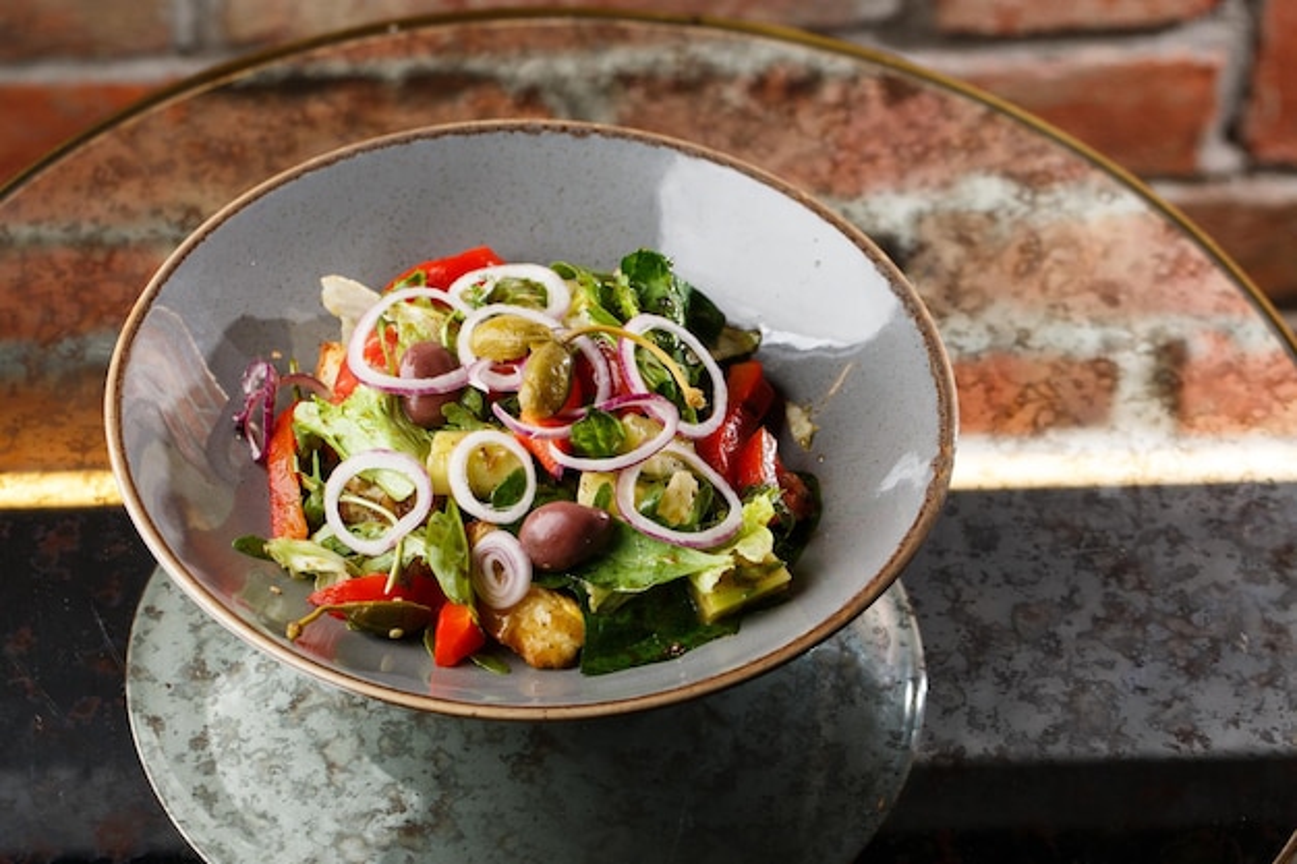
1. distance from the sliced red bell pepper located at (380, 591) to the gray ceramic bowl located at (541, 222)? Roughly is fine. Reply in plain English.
Straight-line distance, the sliced red bell pepper located at (380, 591) to the gray ceramic bowl located at (541, 222): 6 in.
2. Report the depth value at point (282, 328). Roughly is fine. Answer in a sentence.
The range from the camera to point (282, 328) is 30 in.
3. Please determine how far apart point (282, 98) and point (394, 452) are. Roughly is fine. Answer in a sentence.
As the crow flies, point (282, 98) to point (394, 452) is 9 in.
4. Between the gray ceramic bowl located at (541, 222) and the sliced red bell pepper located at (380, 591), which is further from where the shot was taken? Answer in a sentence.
Of the sliced red bell pepper located at (380, 591) and the gray ceramic bowl located at (541, 222), the more remote from the camera is the gray ceramic bowl.
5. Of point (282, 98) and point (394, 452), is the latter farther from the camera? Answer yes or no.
no
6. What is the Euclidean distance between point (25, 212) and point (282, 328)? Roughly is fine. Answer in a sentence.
Going straight from point (25, 212) to point (282, 328) covers 5 in.
